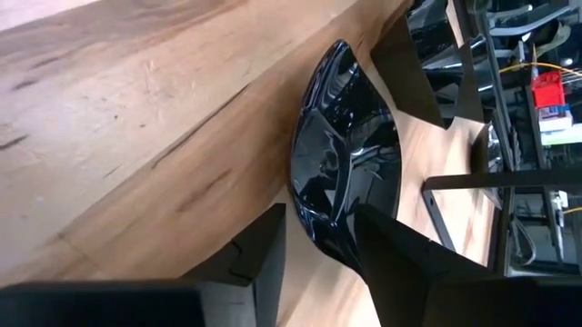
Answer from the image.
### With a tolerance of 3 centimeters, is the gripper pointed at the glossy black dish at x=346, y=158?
yes

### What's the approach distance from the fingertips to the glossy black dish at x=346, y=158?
0.8 inches

